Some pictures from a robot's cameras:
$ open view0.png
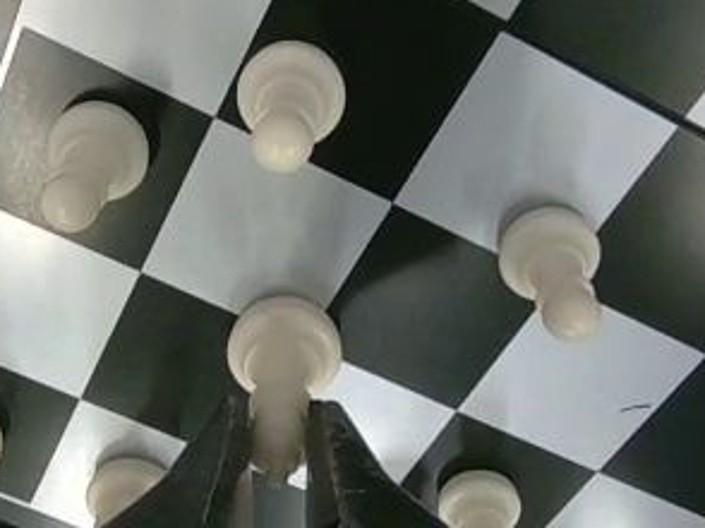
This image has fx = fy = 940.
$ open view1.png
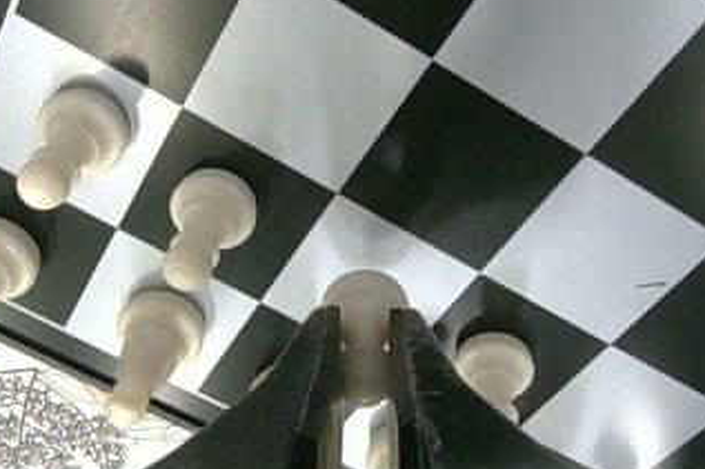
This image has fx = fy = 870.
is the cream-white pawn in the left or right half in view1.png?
Left.
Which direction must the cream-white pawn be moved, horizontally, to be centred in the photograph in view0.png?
Right.
